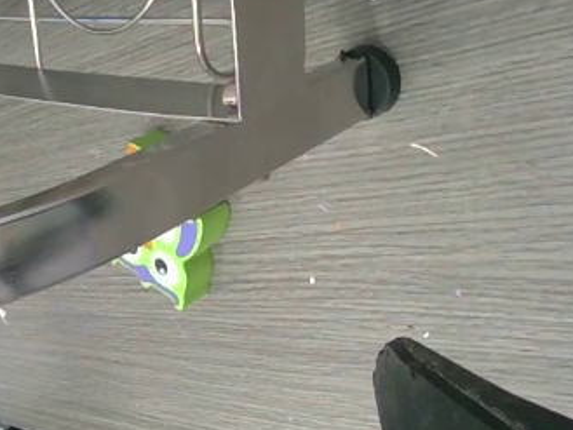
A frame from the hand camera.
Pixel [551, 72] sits 0.225 metres from the camera.
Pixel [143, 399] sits 0.415 metres from the camera.
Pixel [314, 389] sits 0.329 metres from the camera.
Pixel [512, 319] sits 0.261 metres from the camera.
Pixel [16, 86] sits 0.257 metres from the camera.
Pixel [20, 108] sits 0.381 metres from the camera.
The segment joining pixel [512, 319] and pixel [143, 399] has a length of 0.229 metres.
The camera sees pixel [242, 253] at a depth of 0.323 metres.
